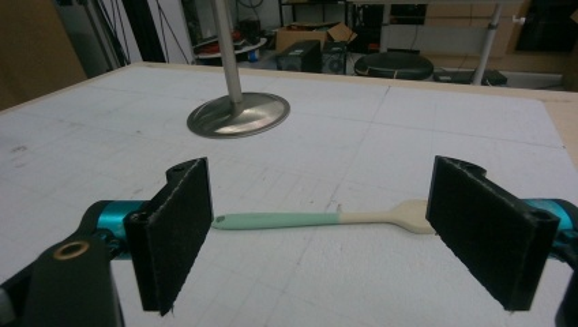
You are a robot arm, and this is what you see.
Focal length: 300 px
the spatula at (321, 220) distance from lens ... 9.5 in.
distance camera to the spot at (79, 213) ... 10.8 in.
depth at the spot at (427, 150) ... 12.3 in.
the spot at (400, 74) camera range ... 44.0 in.
